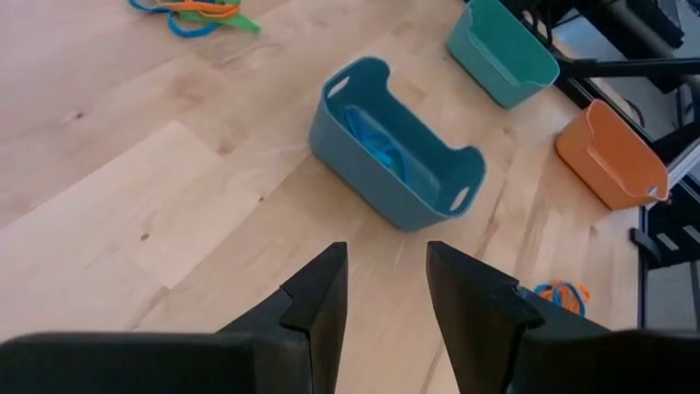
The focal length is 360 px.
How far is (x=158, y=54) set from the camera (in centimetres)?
29.7

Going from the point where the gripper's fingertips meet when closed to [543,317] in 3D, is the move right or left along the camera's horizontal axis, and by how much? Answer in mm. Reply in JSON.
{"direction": "right", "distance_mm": 23}

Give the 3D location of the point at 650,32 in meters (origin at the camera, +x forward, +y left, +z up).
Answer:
(0.791, -0.670, 0.379)

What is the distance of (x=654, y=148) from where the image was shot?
604 mm

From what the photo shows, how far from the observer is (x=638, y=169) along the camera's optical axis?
53.6 cm

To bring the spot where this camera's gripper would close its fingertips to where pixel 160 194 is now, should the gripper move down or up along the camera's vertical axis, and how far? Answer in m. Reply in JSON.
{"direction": "up", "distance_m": 0.023}

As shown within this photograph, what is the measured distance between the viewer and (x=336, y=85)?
0.301 metres

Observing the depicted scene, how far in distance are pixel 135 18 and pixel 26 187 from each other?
0.172 m

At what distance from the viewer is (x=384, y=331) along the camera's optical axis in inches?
10.95

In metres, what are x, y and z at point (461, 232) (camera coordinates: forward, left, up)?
(0.360, -0.110, -0.033)

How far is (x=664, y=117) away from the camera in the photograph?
0.738m

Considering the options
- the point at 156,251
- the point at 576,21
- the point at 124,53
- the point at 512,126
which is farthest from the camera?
the point at 576,21

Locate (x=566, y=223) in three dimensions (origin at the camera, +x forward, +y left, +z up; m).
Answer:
(0.448, -0.271, -0.030)

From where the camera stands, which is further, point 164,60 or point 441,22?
point 441,22

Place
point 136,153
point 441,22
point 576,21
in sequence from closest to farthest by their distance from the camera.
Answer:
point 136,153 < point 441,22 < point 576,21

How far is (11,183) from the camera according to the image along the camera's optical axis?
21.4cm

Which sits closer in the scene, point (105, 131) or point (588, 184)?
point (105, 131)

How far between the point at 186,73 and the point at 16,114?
0.385 feet

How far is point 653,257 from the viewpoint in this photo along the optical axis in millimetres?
499

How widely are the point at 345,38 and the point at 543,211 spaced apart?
32.0 cm

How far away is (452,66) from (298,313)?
0.499 m

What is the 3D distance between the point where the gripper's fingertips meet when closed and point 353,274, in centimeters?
18.4

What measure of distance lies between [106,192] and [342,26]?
31.7 cm

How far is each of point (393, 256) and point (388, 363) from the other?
87 mm

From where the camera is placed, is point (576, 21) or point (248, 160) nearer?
point (248, 160)

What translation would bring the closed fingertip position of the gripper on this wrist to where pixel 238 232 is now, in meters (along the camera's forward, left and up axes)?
(0.152, 0.094, -0.005)

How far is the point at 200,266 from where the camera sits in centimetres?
24.0
